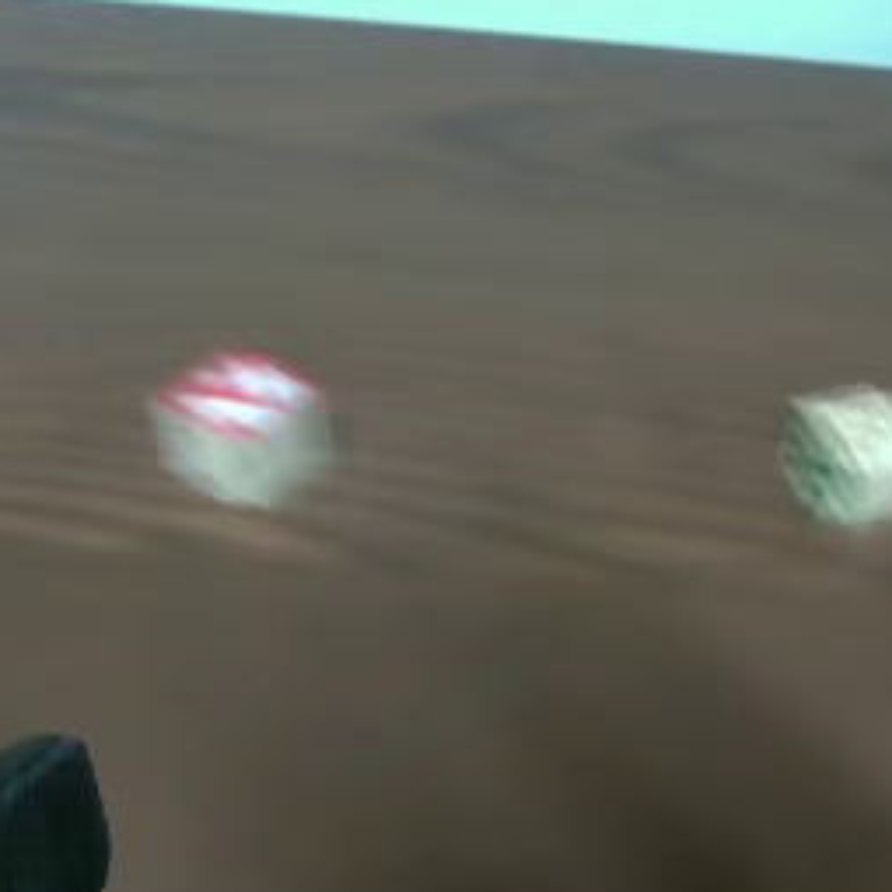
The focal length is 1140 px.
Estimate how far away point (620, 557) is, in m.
0.345
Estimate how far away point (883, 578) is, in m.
0.350
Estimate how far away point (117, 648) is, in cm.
30.3
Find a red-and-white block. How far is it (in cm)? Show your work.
Position in the image: (243, 432)
Edges: (241, 355), (241, 505)
Apparent span = 505 − 355 = 150 px
True span ≈ 4.5 cm
Depth = focal length × true span ÷ apparent span = 1140 × 4.5 ÷ 150 = 34.2 cm
